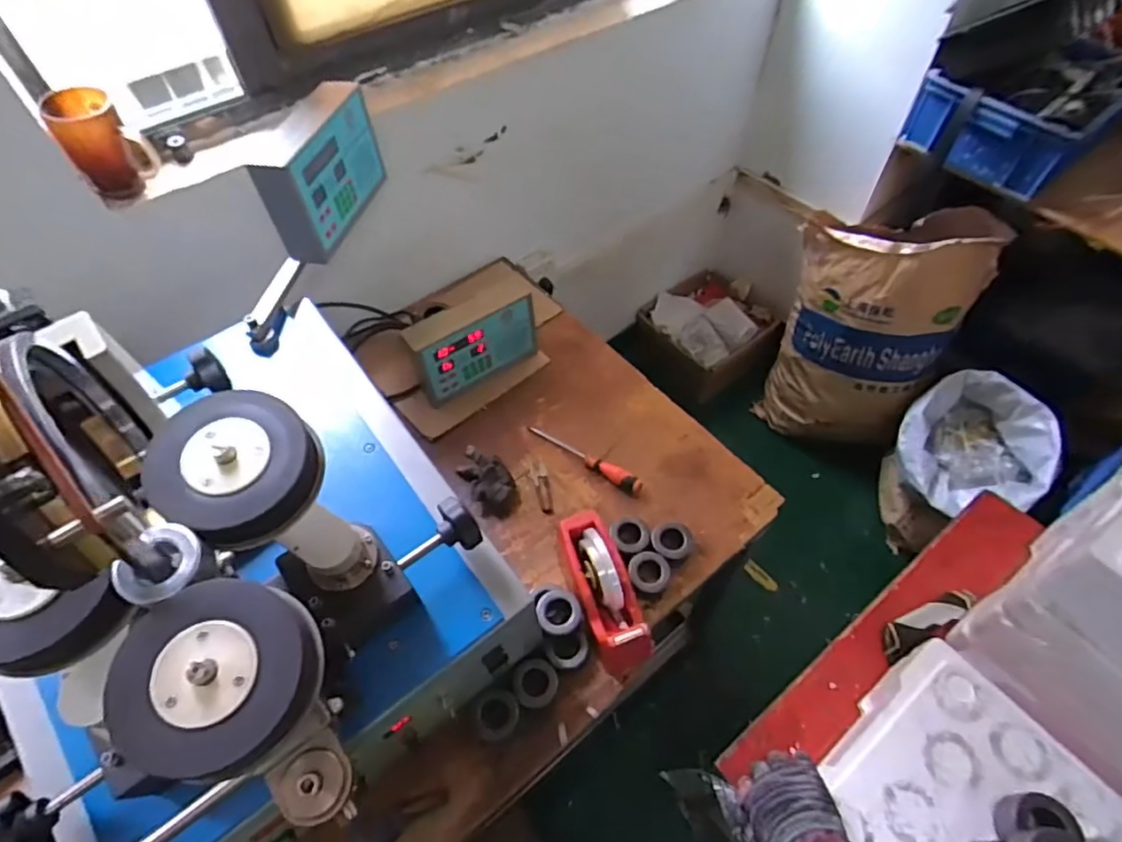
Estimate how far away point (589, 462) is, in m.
0.996
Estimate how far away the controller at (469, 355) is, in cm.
105.1
